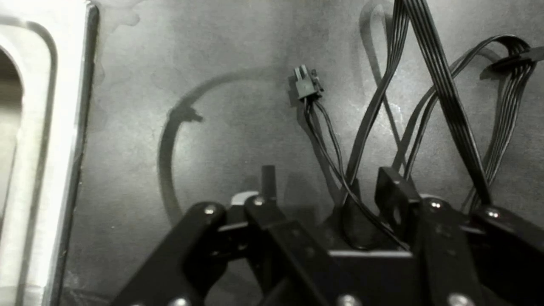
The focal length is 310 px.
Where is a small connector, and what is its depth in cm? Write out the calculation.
Pixel: (308, 85)
Edge pixels: (303, 64), (312, 97)
Size in pixels = √((312 - 303)² + (97 - 64)²) = 34 px
Real size ≈ 2.3 cm
Distance from the camera = focal length × real size / size in pixels = 310 × 2.3 / 34 = 21.0 cm
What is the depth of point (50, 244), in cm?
20.1
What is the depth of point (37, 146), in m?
0.207
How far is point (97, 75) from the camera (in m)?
0.213
